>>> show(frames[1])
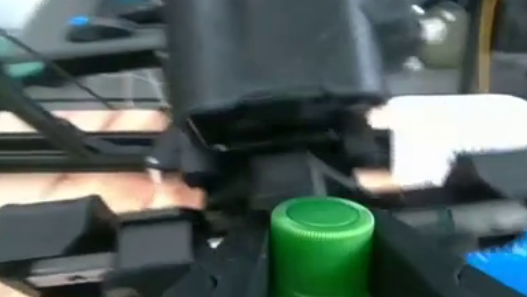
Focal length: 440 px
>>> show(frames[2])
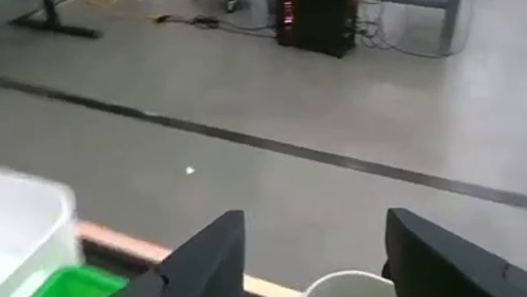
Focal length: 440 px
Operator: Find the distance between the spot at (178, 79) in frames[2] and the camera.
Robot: 2456 mm.
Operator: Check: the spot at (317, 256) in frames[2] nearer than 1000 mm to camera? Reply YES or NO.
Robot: NO.
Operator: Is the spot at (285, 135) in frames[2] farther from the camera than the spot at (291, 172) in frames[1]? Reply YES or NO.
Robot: YES.
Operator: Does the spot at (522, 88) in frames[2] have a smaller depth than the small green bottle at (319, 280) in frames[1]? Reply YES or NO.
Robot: NO.
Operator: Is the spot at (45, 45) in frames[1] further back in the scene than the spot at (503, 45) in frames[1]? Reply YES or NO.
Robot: NO.
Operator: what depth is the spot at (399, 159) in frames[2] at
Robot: 1844 mm.
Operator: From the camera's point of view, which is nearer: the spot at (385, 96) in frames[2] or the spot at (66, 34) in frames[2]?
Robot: The spot at (385, 96) in frames[2].
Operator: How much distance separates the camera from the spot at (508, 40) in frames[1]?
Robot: 3242 mm.
